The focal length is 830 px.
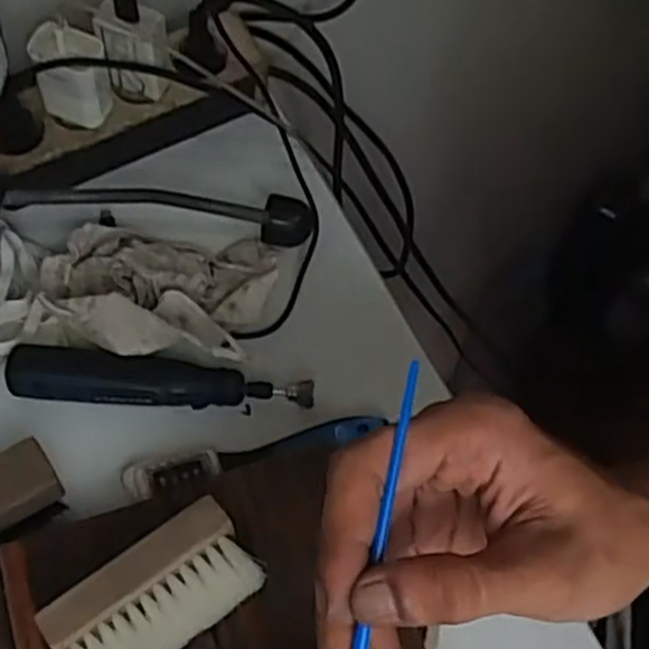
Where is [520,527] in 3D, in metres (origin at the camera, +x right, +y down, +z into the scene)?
(0.062, 0.064, 0.258)

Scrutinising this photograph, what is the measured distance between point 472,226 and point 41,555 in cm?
78.4

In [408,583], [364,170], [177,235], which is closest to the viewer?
[408,583]

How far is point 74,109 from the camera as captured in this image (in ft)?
1.76

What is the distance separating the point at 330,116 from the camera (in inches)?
25.69

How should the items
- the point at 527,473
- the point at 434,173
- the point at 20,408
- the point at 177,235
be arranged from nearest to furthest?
the point at 527,473 → the point at 20,408 → the point at 177,235 → the point at 434,173

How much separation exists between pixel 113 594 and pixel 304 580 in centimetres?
8.9

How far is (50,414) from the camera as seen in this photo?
46.7 centimetres

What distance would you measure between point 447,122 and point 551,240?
22.5cm

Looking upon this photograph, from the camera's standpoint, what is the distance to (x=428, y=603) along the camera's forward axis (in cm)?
23.3

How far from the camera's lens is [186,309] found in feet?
1.59

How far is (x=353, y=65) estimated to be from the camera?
86.4 centimetres

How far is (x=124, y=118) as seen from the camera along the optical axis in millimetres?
556

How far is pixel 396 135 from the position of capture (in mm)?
967

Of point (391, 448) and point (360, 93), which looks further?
point (360, 93)

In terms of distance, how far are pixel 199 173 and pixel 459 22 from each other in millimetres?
401

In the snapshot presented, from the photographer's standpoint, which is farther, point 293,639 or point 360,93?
point 360,93

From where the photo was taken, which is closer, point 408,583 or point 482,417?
point 408,583

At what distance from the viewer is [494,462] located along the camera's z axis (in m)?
0.26

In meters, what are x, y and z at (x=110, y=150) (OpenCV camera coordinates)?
(-0.142, -0.112, 0.560)

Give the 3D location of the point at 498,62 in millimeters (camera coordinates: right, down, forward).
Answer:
(177, -264, 922)

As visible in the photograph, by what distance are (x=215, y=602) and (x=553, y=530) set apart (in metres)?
0.17

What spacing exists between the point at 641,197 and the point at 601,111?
0.13m
